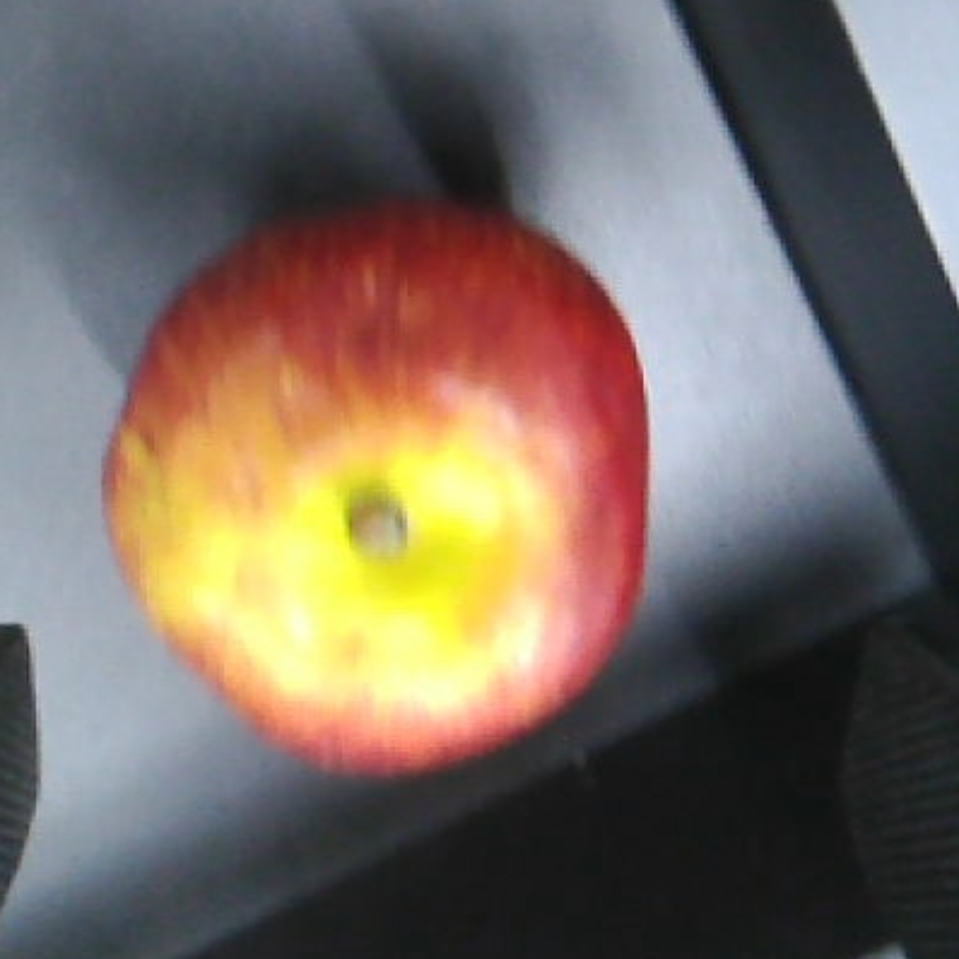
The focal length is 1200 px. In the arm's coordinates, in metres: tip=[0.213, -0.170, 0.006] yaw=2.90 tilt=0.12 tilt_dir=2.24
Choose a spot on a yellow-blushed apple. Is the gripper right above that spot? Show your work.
Yellow-blushed apple: pixel (377, 461)
Where the gripper would land: (427, 616)
Error right in the image ≈ -0.006 m
Error up in the image ≈ 0.018 m
Image right, in the arm's axes = (cos(yaw), sin(yaw)) = (cos(2.90), sin(2.90)) = (-0.971, 0.239)
Image up, in the arm's axes = (-sin(yaw), cos(yaw)) = (-0.239, -0.971)
Move = error right * image right + error up * image up = -0.006 * (-0.971, 0.239) + 0.018 * (-0.239, -0.971) = (0.002, -0.019) m
Goal = tip + move = (0.213, -0.170) + (0.002, -0.019) = (0.215, -0.189) m
Distance to move = sqrt(0.002^2 + (-0.019)^2) = 0.019 m
Lined up (within 0.02 m)? 0.019 < 0.02, so yes
